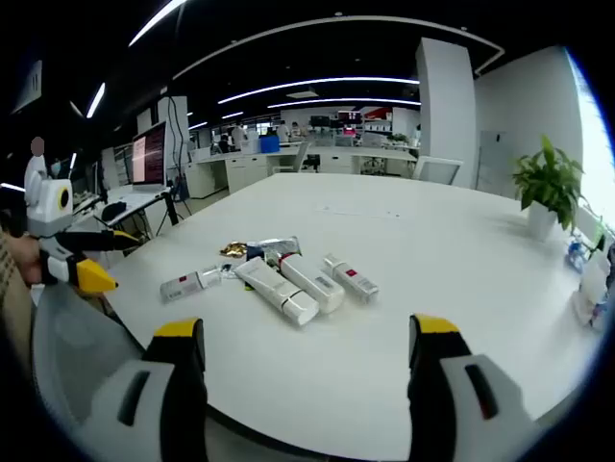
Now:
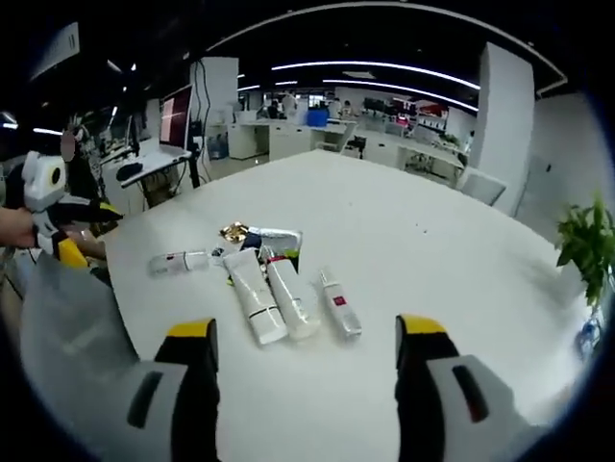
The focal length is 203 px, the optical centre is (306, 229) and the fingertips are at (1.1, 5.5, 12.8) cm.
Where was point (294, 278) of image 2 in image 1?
[307, 267]
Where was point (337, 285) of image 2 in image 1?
[344, 263]
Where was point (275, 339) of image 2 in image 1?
[310, 317]
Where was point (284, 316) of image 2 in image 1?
[313, 295]
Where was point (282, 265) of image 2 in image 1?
[293, 259]
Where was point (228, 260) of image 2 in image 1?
[239, 270]
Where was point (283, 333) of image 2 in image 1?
[316, 310]
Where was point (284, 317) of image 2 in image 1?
[313, 296]
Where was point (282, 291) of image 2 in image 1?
[300, 278]
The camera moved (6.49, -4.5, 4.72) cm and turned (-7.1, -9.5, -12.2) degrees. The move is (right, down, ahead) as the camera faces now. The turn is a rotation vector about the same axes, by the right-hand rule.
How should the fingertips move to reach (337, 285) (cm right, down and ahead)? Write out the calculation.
Match in image 1: (344, 263)
Lens distortion: small
Corrected for the turn = (344, 263) rotated by (7.1, 9.5, 12.2) degrees = (373, 250)
Disparity in x = 373 - 337 = 36 px
Pixels from centre = 373 - 306 = 67 px
Depth = (focal length * move right - pixels from centre * move ahead) / disparity = (203 * 6.49 - 67 * 4.72) / 36 = (1317.47 - 316.24) / 36 = 1001.23 / 36 = 27.8 cm
Right of the camera: about 4.5 cm
Down from the camera: about 7.9 cm
From the fingertips = (right, down, depth) - fingertips = (4.5, 7.9, 27.8) - (1.1, 5.5, 12.8) = (3.4, 2.4, 15.0) cm
Between the fingers? no
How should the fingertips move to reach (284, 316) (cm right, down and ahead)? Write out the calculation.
Match in image 1: (313, 295)
Lens distortion: small
Corrected for the turn = (313, 295) rotated by (7.1, 9.5, 12.2) degrees = (335, 272)
Disparity in x = 335 - 284 = 51 px
Pixels from centre = 335 - 306 = 29 px
Depth = (focal length * move right - pixels from centre * move ahead) / disparity = (203 * 6.49 - 29 * 4.72) / 51 = (1317.47 - 136.88) / 51 = 1180.59 / 51 = 23.1 cm
Right of the camera: about -2.6 cm
Down from the camera: about 10.6 cm
From the fingertips = (right, down, depth) - fingertips = (-2.6, 10.6, 23.1) - (1.1, 5.5, 12.8) = (-3.7, 5.1, 10.3) cm
Between the fingers? no
